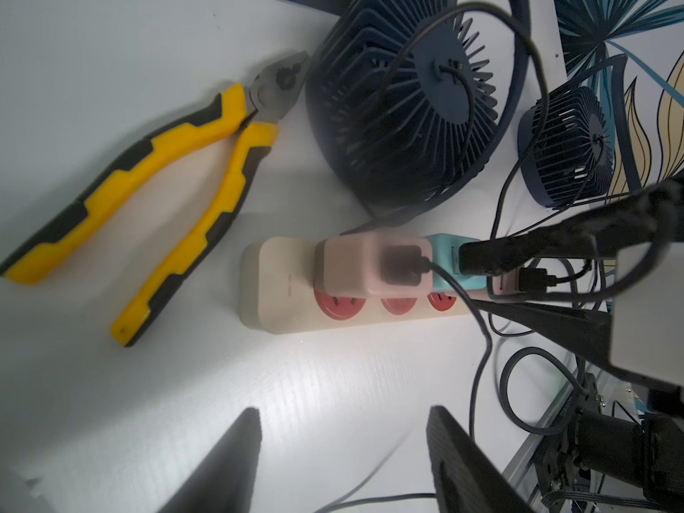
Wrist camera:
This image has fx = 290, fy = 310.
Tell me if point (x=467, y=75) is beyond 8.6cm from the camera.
yes
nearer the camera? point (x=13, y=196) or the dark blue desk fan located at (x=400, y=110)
point (x=13, y=196)
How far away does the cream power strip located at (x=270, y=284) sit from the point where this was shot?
roughly 13.8cm
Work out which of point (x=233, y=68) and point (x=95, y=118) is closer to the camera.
point (x=95, y=118)
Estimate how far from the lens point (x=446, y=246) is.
roughly 13.6cm
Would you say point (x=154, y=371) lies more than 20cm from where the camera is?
no
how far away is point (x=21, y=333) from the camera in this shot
roughly 11.0cm
